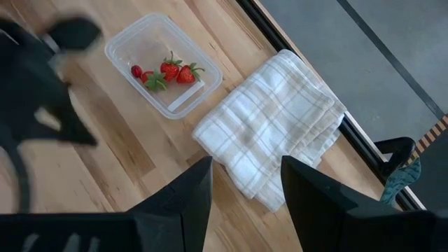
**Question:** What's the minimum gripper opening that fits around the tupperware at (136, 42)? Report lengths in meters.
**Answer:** 0.124 m

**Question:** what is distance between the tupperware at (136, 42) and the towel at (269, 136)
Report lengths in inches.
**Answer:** 11.5 in

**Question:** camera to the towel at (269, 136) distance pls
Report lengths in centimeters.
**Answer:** 39.4 cm

